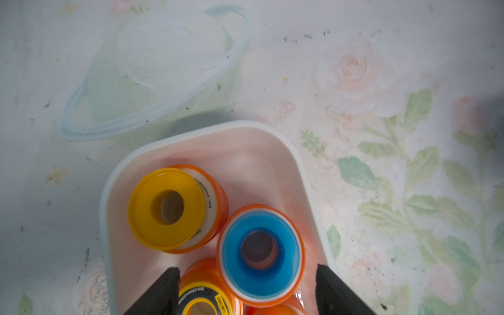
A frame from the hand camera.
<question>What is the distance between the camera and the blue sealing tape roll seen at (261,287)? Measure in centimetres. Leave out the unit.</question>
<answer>13.9</answer>
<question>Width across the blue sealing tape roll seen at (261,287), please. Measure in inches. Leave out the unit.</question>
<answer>2.7</answer>
